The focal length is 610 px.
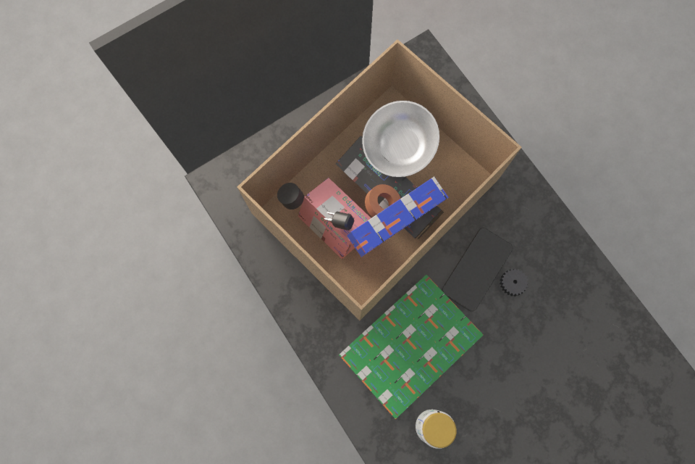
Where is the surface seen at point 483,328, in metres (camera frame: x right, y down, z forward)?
(0.258, 0.182, 1.163)

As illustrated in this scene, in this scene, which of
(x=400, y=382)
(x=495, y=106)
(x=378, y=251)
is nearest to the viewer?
(x=400, y=382)

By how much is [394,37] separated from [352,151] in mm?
1328

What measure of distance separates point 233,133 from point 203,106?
0.698 feet

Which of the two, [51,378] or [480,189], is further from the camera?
[51,378]

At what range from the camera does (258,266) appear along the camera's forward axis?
1.193 m

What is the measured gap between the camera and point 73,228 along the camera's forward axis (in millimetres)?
2159

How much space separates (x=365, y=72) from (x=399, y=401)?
1.965ft

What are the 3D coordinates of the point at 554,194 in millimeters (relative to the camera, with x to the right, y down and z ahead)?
(415, -75, 1227)

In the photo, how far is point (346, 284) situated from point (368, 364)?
6.16 inches

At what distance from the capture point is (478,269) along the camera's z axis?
3.879ft

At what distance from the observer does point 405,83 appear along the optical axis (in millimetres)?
1224

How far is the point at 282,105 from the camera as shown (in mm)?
1729

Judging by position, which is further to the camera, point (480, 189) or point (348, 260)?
point (348, 260)

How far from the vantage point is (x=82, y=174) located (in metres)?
2.208

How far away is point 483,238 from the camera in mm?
1197

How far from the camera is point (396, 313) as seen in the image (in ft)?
3.787
